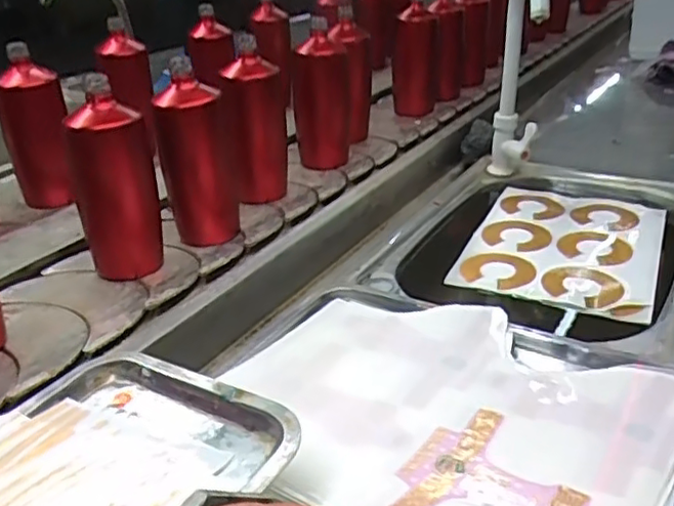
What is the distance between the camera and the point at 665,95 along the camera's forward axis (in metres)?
1.304

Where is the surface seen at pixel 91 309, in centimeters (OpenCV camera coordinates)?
(-24.9, 5.8, 67.3)

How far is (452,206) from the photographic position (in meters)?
0.916

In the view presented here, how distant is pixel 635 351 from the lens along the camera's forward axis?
0.584 meters

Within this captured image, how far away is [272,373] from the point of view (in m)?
0.566

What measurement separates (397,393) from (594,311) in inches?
10.24

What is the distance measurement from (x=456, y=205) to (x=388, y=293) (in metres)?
0.259

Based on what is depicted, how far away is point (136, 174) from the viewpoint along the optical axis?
72.2 centimetres

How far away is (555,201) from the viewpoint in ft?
3.123

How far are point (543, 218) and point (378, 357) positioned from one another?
0.404 meters

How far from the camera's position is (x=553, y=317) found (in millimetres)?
718

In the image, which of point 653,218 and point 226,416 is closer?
point 226,416

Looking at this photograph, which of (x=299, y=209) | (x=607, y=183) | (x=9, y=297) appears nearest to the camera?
(x=9, y=297)

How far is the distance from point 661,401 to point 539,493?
0.486ft

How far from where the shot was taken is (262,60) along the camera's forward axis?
88.0 cm

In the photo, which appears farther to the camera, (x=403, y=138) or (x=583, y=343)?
(x=403, y=138)

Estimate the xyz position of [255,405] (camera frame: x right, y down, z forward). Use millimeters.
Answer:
(-57, 107, 468)

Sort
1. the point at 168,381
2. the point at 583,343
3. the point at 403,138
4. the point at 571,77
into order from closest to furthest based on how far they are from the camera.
1. the point at 168,381
2. the point at 583,343
3. the point at 403,138
4. the point at 571,77

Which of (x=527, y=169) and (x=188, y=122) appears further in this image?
(x=527, y=169)

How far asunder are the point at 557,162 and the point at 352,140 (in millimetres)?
328

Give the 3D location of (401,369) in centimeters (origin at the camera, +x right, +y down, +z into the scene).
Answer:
(5.7, 10.4, 59.3)

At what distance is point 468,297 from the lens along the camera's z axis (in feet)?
2.480

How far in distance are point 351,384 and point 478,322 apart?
0.136 meters
